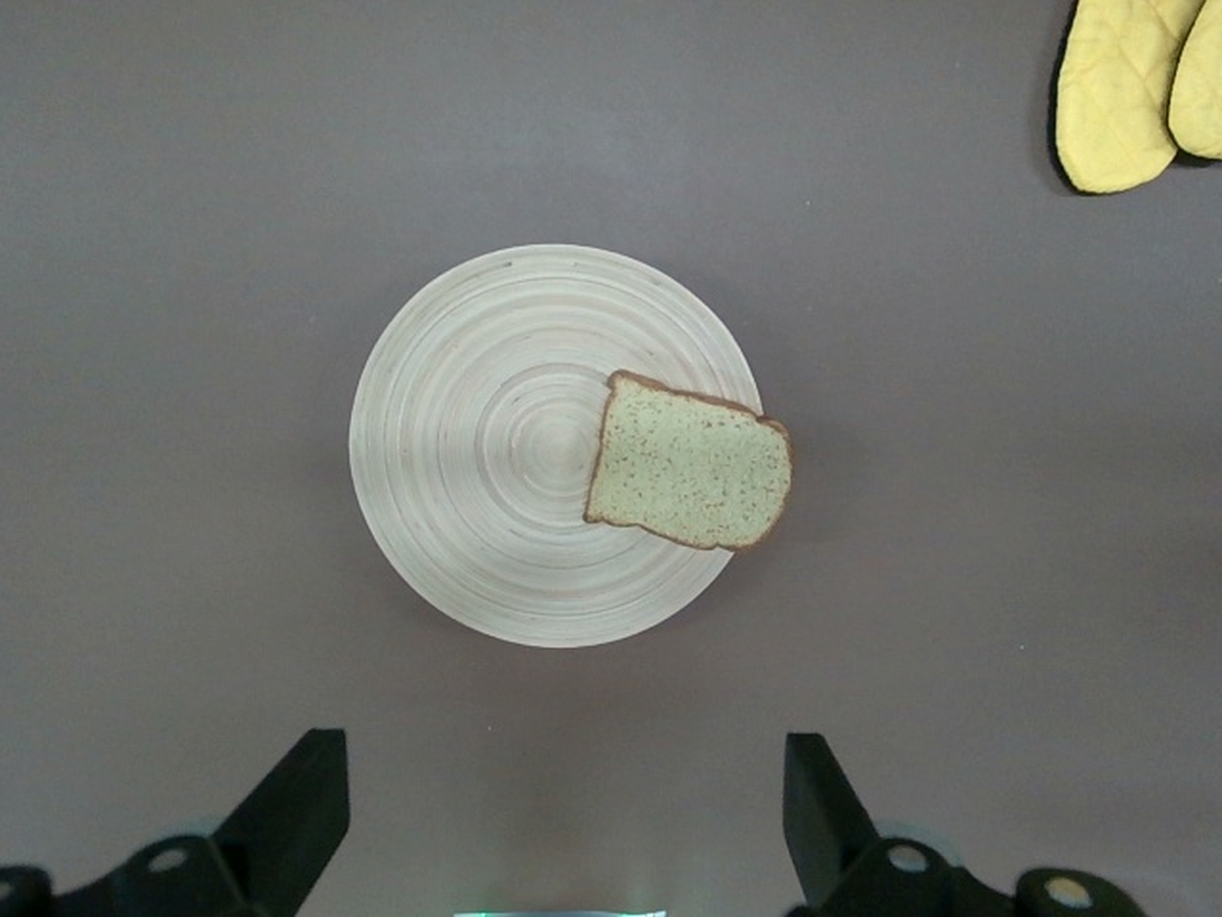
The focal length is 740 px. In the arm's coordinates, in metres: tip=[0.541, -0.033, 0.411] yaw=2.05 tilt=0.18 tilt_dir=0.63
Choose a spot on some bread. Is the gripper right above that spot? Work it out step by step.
Bread: at (694, 469)
Where the gripper would land: (588, 409)
Gap right in the picture ≈ 0.075 m
Gap up in the picture ≈ -0.038 m
Picture right, in the arm's axes = (cos(yaw), sin(yaw)) = (cos(2.05), sin(2.05)) = (-0.461, 0.887)
Picture up, in the arm's axes = (-sin(yaw), cos(yaw)) = (-0.887, -0.461)
Move = gap right * picture right + gap up * picture up = 0.075 * (-0.461, 0.887) + (-0.038) * (-0.887, -0.461) = (-0.001, 0.084) m
Goal = tip + move = (0.541, -0.033) + (-0.001, 0.084) = (0.540, 0.051) m
Length of the move = sqrt((-0.001)^2 + 0.084^2) = 0.084 m
Lined up (within 0.02 m)? 0.084 >= 0.02, so no
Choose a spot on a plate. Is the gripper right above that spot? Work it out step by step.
Plate: at (482, 392)
Where the gripper would land: (588, 409)
Gap right in the picture ≈ -0.078 m
Gap up in the picture ≈ 0.016 m
Picture right, in the arm's axes = (cos(yaw), sin(yaw)) = (cos(2.05), sin(2.05)) = (-0.461, 0.887)
Picture up, in the arm's axes = (-sin(yaw), cos(yaw)) = (-0.887, -0.461)
Move = gap right * picture right + gap up * picture up = -0.078 * (-0.461, 0.887) + 0.016 * (-0.887, -0.461) = (0.022, -0.077) m
Goal = tip + move = (0.541, -0.033) + (0.022, -0.077) = (0.563, -0.110) m
Length of the move = sqrt(0.022^2 + (-0.077)^2) = 0.080 m
Lined up (within 0.02 m)? 0.080 >= 0.02, so no
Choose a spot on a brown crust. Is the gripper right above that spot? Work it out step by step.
Brown crust: at (621, 373)
Where the gripper would land: (588, 409)
Gap right in the picture ≈ 0.025 m
Gap up in the picture ≈ 0.029 m
Picture right, in the arm's axes = (cos(yaw), sin(yaw)) = (cos(2.05), sin(2.05)) = (-0.461, 0.887)
Picture up, in the arm's axes = (-sin(yaw), cos(yaw)) = (-0.887, -0.461)
Move = gap right * picture right + gap up * picture up = 0.025 * (-0.461, 0.887) + 0.029 * (-0.887, -0.461) = (-0.037, 0.009) m
Goal = tip + move = (0.541, -0.033) + (-0.037, 0.009) = (0.504, -0.024) m
Length of the move = sqrt((-0.037)^2 + 0.009^2) = 0.038 m
Lined up (within 0.02 m)? 0.038 >= 0.02, so no
